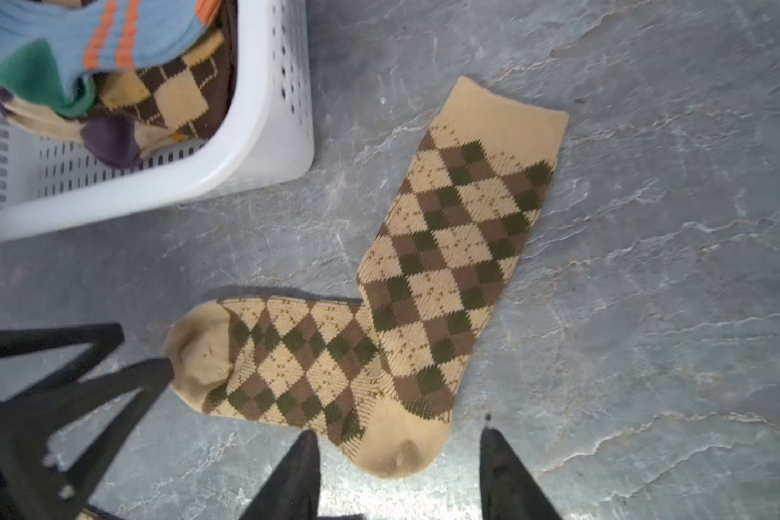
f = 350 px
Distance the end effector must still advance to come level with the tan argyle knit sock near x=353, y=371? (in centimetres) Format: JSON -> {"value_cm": 9.4}
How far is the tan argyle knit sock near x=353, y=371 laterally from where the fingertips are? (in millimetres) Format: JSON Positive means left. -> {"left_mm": 26}
